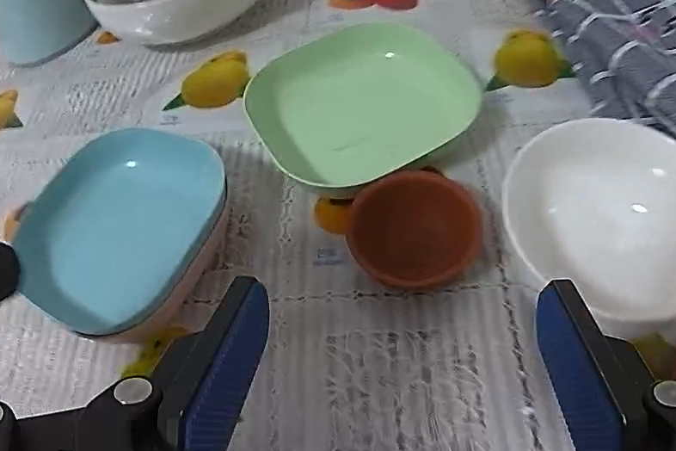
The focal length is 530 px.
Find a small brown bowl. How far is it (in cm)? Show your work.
Position in the image: (413, 225)
Edge pixels: (350, 252), (481, 209)
Size in the image = √((481 - 350)² + (252 - 209)²) = 138 px
Actual size ≈ 7.3 cm
Distance from the camera = focal length × actual size / size in the image = 530 × 7.3 / 138 = 28.0 cm
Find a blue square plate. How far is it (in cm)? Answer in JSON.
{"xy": [126, 229], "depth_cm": 30.2}
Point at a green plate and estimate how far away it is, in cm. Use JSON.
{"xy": [361, 103], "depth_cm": 38.1}
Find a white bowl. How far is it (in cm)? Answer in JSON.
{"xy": [615, 215], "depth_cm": 28.6}
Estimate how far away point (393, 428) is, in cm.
22.8
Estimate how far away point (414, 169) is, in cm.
30.9
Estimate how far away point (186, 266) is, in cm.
25.3
